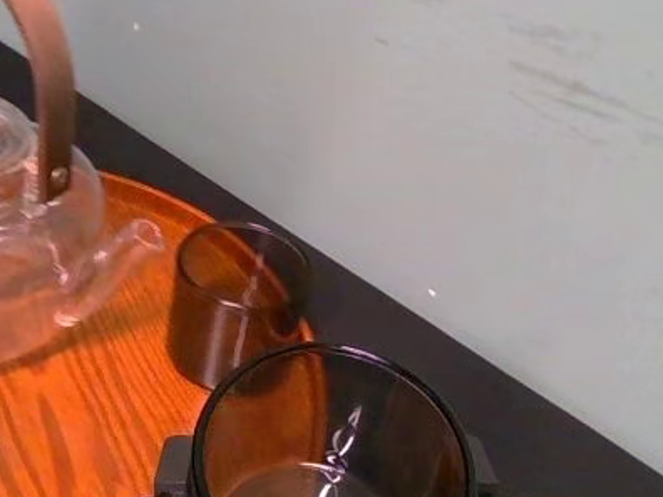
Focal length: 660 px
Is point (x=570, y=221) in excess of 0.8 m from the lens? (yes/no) no
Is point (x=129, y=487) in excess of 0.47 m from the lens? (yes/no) no
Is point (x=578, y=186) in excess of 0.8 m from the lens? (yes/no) no
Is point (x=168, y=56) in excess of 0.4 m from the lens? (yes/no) yes
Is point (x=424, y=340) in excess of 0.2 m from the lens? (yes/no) yes
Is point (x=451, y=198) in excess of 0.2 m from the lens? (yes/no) yes
